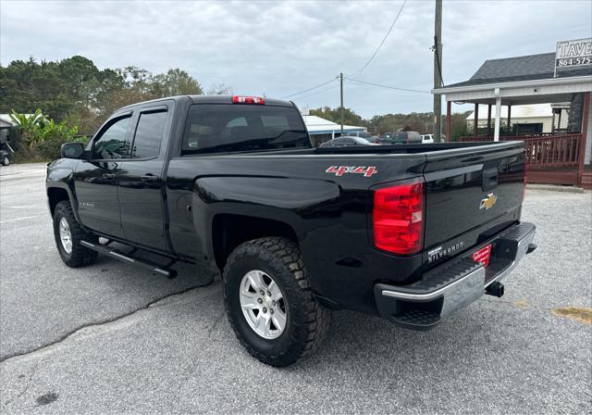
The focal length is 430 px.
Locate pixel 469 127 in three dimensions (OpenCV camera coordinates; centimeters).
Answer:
(874, -403, 2145)

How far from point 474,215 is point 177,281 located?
3.34 m

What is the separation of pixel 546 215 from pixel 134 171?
728 centimetres

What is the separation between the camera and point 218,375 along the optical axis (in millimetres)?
2910

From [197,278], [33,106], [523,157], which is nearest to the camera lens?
[523,157]

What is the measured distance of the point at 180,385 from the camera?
280 cm

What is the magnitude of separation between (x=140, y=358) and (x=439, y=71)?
581 inches

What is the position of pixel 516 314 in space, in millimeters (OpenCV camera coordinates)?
(1918, 929, 3703)

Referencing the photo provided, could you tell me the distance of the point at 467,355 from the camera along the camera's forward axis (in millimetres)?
3076

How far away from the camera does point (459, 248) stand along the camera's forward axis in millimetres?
2740

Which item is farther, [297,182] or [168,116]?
[168,116]

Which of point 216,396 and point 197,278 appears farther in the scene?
point 197,278

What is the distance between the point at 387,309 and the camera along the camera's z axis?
2338mm

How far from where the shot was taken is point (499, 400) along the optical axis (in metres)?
2.55

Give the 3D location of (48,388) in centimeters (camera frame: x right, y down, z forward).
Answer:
(-164, 120, 283)

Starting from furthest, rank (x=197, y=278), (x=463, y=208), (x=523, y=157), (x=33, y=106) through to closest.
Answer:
(x=33, y=106) > (x=197, y=278) > (x=523, y=157) > (x=463, y=208)

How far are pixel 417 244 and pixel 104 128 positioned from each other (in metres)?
3.83

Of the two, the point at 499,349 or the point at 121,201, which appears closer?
the point at 499,349

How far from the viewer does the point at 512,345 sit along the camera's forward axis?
3180 millimetres

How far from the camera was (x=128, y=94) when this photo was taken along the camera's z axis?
4472 cm

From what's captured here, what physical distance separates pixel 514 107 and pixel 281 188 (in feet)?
119

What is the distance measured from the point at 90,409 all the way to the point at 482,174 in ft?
9.50

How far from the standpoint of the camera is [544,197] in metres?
9.96
